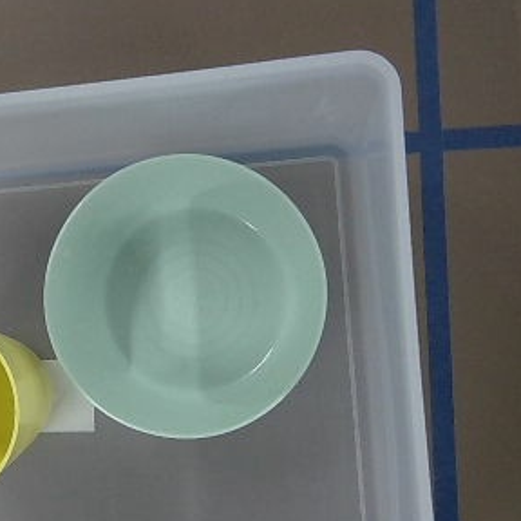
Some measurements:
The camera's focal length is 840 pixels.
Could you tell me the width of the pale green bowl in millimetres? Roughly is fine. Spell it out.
one hundred twenty millimetres
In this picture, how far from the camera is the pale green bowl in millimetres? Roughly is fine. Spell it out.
three hundred ninety-six millimetres
